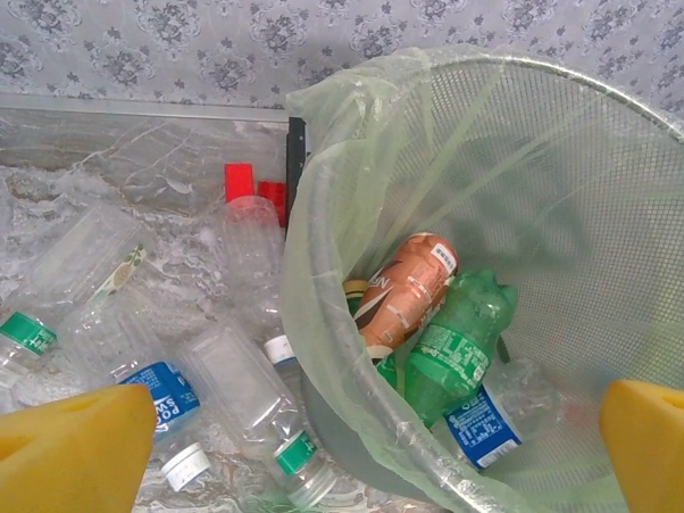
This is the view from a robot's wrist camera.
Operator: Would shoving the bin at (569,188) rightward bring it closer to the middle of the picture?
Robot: No.
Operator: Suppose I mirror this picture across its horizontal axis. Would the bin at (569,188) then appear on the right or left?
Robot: Right.
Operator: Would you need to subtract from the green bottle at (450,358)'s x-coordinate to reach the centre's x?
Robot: Yes.
